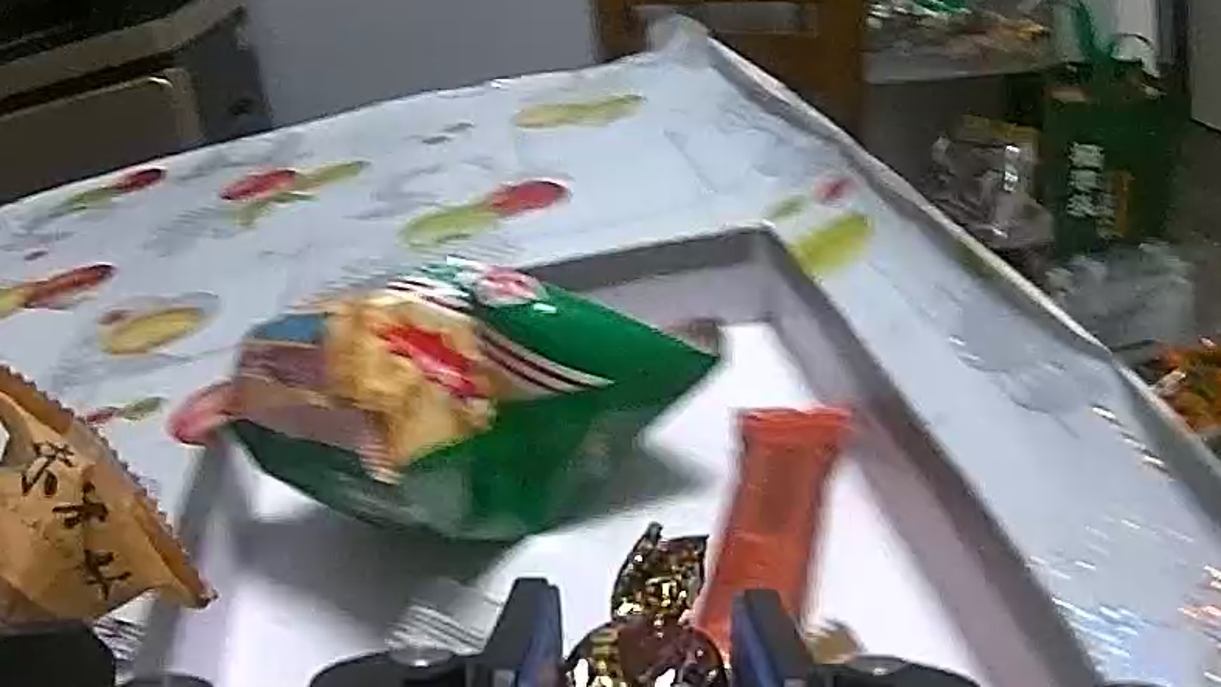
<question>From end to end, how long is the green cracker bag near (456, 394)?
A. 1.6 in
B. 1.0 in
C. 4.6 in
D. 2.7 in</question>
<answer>C</answer>
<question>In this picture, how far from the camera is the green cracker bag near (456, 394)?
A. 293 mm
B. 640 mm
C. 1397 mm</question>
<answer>A</answer>
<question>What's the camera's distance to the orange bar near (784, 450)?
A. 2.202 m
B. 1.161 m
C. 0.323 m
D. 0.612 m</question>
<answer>C</answer>
